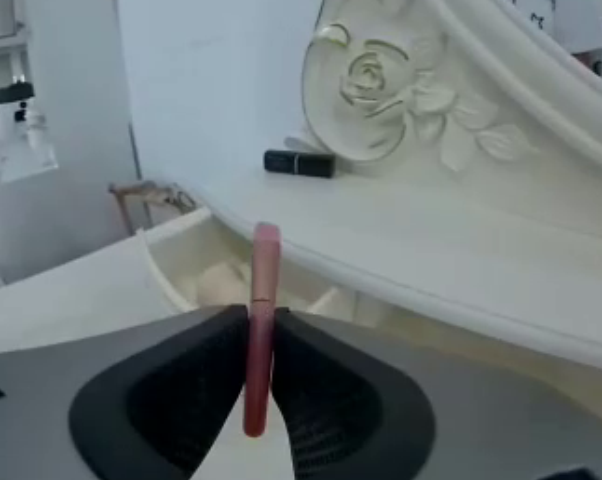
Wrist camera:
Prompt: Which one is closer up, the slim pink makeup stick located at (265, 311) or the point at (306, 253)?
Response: the slim pink makeup stick located at (265, 311)

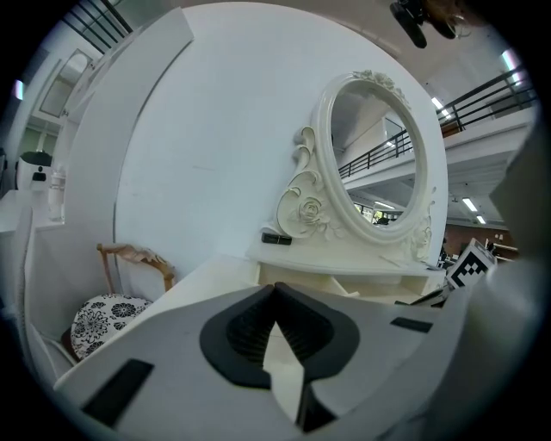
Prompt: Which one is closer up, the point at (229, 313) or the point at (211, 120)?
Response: the point at (229, 313)

